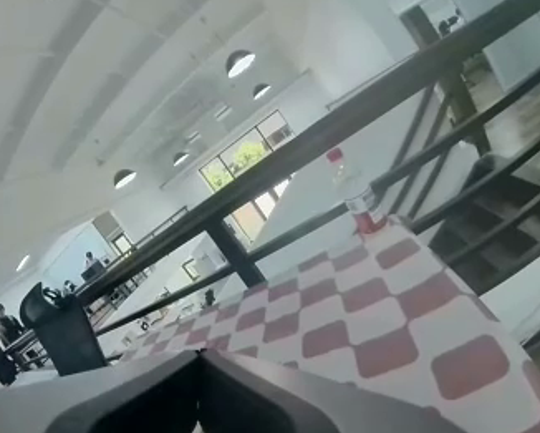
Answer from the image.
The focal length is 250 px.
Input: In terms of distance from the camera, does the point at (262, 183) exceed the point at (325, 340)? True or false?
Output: True.
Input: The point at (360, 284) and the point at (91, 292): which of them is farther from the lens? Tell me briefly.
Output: The point at (91, 292) is more distant.
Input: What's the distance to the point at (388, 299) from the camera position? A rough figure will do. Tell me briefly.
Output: The camera is 45 cm from the point at (388, 299).
